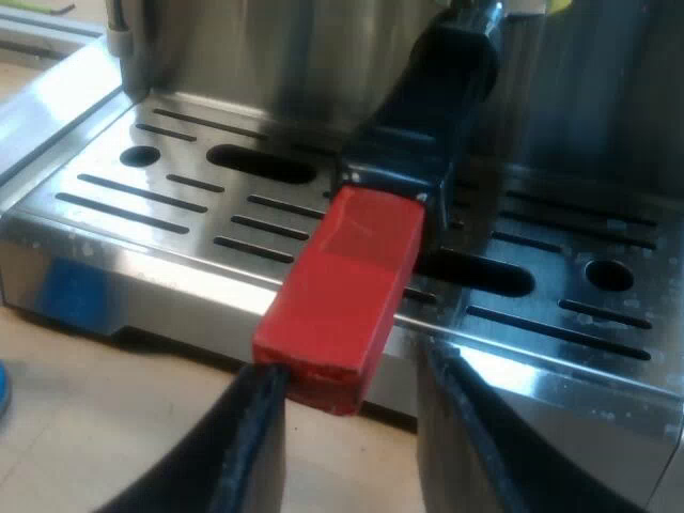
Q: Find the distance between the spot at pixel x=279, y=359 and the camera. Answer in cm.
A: Approx. 11.8 cm
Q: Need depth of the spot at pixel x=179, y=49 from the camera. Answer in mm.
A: Approx. 318 mm
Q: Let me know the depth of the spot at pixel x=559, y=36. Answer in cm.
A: Approx. 26.8 cm
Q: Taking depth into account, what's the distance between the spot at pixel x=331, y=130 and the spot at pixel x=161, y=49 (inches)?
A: Approx. 3.6 in
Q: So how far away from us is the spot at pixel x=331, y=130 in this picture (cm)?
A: Approx. 32.2 cm
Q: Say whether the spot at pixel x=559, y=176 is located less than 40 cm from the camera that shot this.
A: Yes
